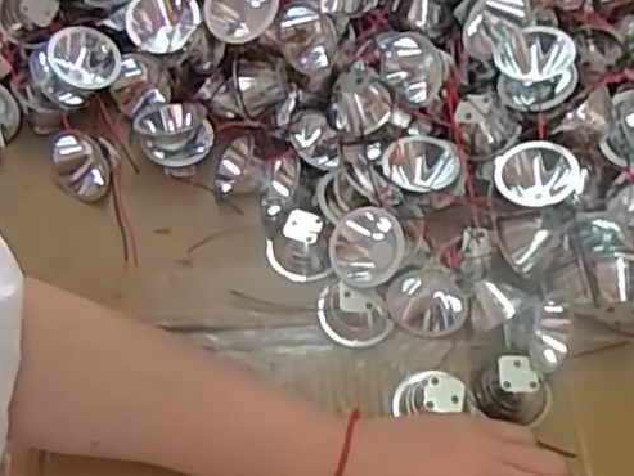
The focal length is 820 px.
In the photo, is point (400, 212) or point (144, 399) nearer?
point (144, 399)

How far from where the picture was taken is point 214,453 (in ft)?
1.245

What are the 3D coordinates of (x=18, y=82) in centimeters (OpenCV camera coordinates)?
(-17.9, -9.3, 48.2)

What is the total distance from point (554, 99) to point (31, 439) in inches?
13.12

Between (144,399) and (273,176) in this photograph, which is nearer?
(144,399)

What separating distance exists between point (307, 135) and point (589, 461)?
23.8cm

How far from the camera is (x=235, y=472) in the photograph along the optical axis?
38.4 centimetres

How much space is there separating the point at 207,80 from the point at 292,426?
222 millimetres

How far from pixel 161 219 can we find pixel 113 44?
108mm

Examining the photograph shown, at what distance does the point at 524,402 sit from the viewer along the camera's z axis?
1.406 feet

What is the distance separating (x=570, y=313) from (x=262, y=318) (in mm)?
166

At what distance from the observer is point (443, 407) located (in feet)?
1.393

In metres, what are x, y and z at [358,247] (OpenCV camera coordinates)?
(0.022, 0.005, 0.450)

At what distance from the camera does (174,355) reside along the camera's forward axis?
0.378 meters

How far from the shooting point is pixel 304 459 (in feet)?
1.252

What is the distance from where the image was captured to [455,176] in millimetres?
471

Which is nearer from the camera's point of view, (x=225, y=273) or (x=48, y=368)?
(x=48, y=368)

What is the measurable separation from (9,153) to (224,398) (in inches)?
8.48

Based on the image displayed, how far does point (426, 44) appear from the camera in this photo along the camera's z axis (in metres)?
0.484

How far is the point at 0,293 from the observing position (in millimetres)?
314

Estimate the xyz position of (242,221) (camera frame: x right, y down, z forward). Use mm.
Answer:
(-44, -10, 484)
